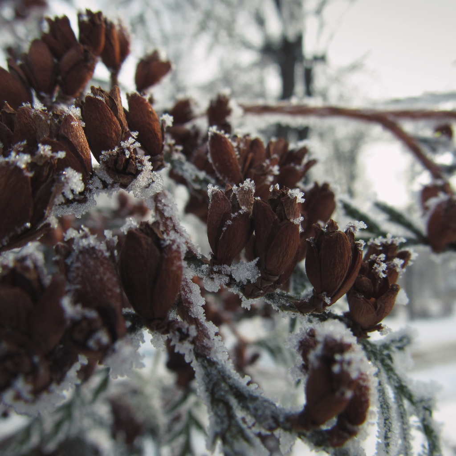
Quick one: depth of the thuja branch at (364, 117)? Give it in cm. Reply in plain English. About 9.8 centimetres.
